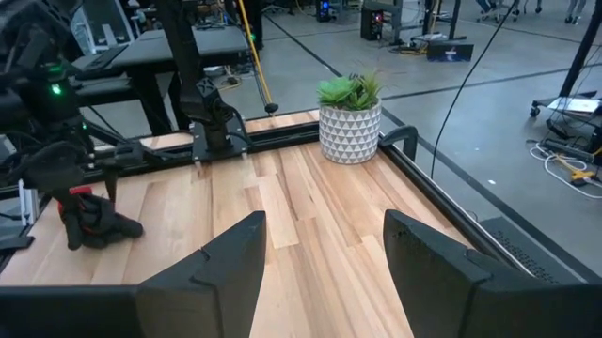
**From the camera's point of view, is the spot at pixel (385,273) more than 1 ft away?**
Yes.

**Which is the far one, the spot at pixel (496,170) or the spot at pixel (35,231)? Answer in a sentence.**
That's the spot at pixel (496,170).

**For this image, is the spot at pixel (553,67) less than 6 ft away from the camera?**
No.

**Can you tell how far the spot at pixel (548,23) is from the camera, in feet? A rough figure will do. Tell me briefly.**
Looks like 17 ft.

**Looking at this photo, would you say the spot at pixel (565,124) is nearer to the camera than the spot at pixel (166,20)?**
No.

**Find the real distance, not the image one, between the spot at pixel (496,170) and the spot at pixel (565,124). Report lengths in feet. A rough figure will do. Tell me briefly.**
~3 ft

